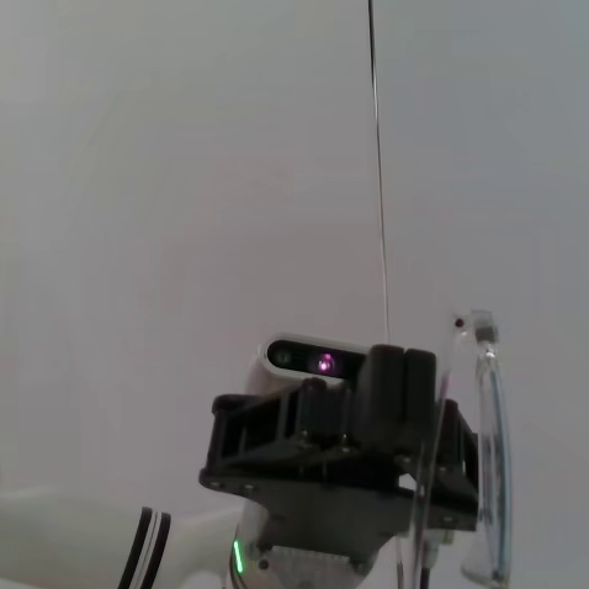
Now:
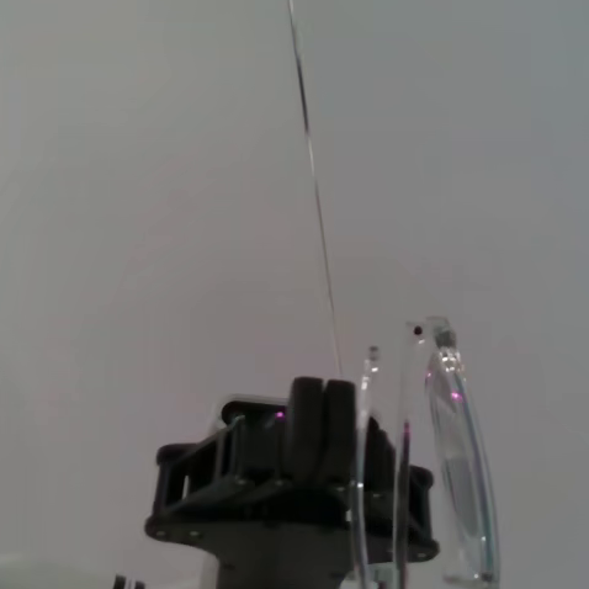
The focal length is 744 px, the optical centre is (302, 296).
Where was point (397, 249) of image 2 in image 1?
[456, 200]
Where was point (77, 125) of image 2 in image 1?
[134, 51]
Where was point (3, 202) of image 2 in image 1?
[57, 128]
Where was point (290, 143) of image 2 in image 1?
[351, 80]
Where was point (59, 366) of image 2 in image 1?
[106, 297]
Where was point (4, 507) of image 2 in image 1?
[48, 430]
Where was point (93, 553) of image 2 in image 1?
[131, 482]
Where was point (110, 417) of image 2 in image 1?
[153, 351]
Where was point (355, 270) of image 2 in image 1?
[410, 219]
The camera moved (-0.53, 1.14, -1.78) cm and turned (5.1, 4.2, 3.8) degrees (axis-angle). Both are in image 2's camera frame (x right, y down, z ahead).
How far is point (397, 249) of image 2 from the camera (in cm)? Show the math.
Match in image 1: (456, 200)
Lens distortion: small
Without the rotation = (456, 200) rotated by (-5.1, -4.2, -3.8) degrees = (395, 259)
Shift in y = 259 − 249 = 10 px
Pixels from centre = 259 − 296 = -37 px
Depth = (focal length × move down − pixels from centre × move ahead) ÷ shift = (744 × 1.14 − (-37) × (-1.78)) ÷ 10 = (848.16 − 65.86) ÷ 10 = 782.3 ÷ 10 = 78.2 cm
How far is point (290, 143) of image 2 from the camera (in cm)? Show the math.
Match in image 1: (351, 80)
Lens distortion: small
Without the rotation = (351, 80) rotated by (-5.1, -4.2, -3.8) degrees = (284, 150)
Shift in y = 150 − 143 = 7 px, too small to triangulate
Depth by eye ≈ 80.1 cm
